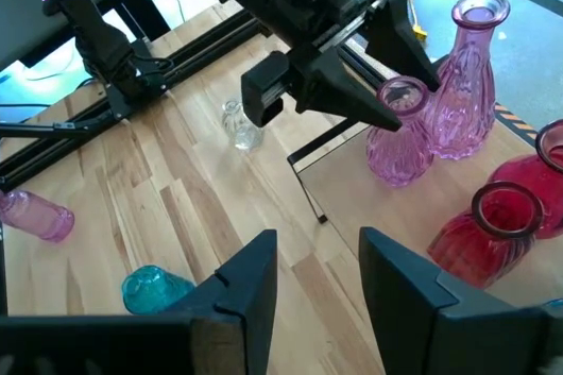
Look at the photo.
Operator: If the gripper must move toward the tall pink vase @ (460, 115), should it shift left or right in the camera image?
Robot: right
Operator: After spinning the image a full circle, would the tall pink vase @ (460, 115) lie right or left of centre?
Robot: right
